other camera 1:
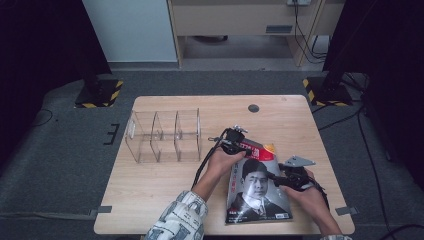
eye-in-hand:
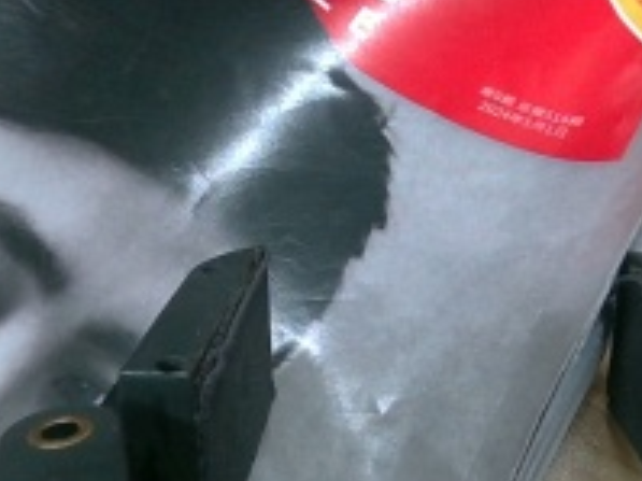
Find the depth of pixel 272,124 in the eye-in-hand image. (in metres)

Relative to the camera, pixel 272,124 in the eye-in-hand image sits at a depth of 0.125 metres.

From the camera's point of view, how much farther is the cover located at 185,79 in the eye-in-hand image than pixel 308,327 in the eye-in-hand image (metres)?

Relative to the camera, the cover located at 185,79 in the eye-in-hand image is deeper than pixel 308,327 in the eye-in-hand image by 0.039 metres.

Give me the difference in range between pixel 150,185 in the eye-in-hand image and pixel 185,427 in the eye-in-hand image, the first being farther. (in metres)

Behind pixel 185,427 in the eye-in-hand image, at a greater camera distance, sits pixel 150,185 in the eye-in-hand image, by 0.051 metres.

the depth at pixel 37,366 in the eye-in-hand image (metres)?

Relative to the camera, pixel 37,366 in the eye-in-hand image sits at a depth of 0.101 metres.

